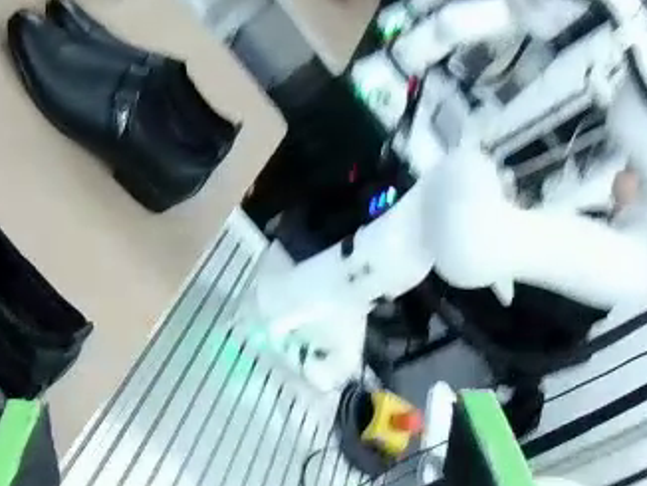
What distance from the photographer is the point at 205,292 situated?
100.5 cm

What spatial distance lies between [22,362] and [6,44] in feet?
1.360

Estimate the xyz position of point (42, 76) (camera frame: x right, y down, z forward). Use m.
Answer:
(-0.283, -0.168, 0.676)

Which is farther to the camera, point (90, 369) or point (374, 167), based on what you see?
point (374, 167)

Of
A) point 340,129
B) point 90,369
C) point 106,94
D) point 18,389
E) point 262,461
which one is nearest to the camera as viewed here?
point 18,389

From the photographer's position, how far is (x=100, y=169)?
72.5cm

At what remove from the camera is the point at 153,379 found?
84.0 centimetres

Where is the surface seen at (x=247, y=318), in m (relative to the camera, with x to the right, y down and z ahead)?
(-0.110, 0.110, 1.039)

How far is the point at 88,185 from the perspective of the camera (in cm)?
69.8

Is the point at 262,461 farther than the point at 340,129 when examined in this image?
No

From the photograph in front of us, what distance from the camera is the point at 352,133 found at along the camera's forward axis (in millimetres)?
2016

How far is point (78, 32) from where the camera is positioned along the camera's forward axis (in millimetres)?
736

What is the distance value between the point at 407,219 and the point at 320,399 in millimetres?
315

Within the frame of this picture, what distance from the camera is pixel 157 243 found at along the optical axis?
753 mm

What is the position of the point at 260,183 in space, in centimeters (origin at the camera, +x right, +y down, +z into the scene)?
(-19.0, -18.1, 218.5)

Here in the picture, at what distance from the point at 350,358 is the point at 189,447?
0.347 meters

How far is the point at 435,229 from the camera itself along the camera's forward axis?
0.957m

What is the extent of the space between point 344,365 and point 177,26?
0.577 meters

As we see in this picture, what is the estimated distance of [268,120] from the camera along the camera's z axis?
1128 millimetres

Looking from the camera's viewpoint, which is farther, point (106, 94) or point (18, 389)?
point (106, 94)

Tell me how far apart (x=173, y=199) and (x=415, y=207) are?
383 mm

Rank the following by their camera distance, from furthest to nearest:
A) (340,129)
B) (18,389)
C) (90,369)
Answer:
(340,129) → (90,369) → (18,389)

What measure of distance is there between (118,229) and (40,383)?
29.2 centimetres
